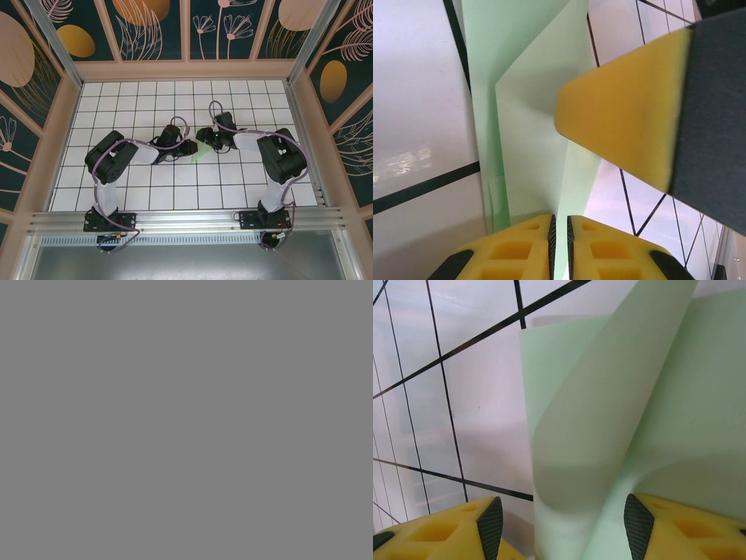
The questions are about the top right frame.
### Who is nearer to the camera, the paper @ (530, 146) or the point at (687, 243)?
The paper @ (530, 146)

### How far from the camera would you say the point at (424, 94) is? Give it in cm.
About 7.8 cm

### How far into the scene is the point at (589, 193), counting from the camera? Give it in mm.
About 143 mm

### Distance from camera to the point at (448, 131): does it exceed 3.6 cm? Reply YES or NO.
YES

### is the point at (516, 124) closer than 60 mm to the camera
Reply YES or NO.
NO

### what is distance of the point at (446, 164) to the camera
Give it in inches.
About 3.2 in

